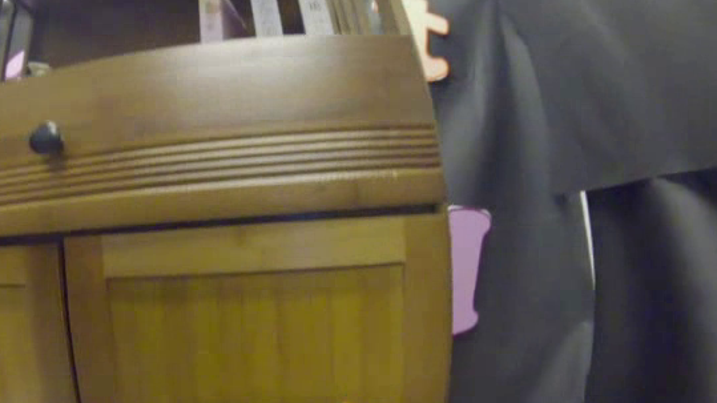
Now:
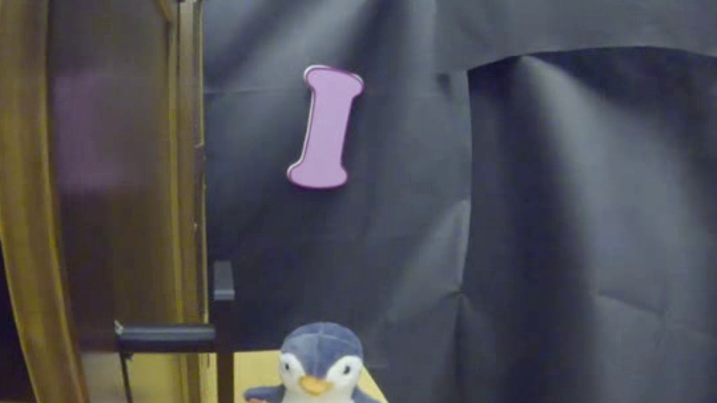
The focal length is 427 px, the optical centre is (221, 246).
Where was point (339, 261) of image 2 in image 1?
[470, 396]
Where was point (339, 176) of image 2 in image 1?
[472, 319]
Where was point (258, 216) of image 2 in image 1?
hidden
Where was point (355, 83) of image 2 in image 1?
[485, 219]
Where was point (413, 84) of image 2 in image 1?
[532, 208]
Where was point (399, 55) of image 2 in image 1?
[518, 178]
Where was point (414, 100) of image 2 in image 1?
[534, 225]
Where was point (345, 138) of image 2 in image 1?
[477, 279]
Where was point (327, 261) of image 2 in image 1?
[459, 397]
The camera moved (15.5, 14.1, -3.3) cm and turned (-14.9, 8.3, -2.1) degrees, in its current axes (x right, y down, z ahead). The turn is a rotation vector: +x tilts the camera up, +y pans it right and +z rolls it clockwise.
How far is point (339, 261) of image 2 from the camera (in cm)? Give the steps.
Match in image 1: (470, 396)
Lens distortion: too large to triangulate
Depth by eye ≈ 101.4 cm
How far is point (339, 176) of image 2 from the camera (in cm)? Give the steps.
Match in image 1: (472, 319)
Lens distortion: too large to triangulate
Depth by eye ≈ 95.5 cm
